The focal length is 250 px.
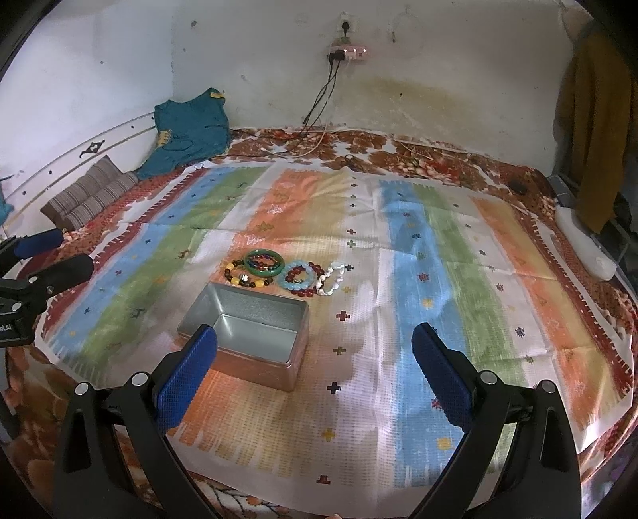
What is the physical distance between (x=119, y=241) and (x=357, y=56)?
3.547 ft

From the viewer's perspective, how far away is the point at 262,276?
413 mm

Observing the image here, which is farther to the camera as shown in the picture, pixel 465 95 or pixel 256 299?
pixel 465 95

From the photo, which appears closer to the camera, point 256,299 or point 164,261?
point 256,299

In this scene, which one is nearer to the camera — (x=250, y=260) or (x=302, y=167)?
(x=250, y=260)

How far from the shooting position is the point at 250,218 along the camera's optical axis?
1.810 ft

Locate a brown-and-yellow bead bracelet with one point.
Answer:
[243,278]

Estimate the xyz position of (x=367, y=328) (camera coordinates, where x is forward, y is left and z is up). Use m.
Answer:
(0.335, -0.069, -0.095)

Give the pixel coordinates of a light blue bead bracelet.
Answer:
[293, 280]

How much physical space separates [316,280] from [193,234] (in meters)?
0.29

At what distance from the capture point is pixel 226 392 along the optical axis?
0.25 metres

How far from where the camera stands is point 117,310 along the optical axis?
0.32 metres

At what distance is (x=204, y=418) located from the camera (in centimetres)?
21.2

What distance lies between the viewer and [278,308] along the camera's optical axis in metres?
0.31

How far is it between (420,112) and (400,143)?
0.644 ft

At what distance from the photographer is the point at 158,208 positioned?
59.8 centimetres

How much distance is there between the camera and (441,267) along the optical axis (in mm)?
443

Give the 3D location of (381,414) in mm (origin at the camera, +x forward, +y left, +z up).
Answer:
(238, -73, -178)

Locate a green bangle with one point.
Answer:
[264, 262]

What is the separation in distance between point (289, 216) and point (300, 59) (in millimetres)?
858
